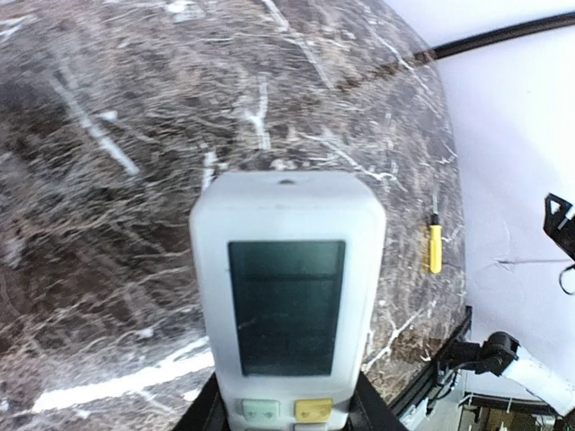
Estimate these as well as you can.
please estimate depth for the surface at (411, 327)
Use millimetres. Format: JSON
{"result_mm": 429}
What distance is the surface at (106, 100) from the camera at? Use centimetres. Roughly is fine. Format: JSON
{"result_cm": 17}
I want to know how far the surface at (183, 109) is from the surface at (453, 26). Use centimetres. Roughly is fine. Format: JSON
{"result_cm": 77}
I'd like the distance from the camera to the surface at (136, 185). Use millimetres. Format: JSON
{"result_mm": 179}
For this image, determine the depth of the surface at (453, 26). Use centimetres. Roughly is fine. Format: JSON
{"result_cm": 60}
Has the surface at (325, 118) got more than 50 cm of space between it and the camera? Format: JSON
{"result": false}
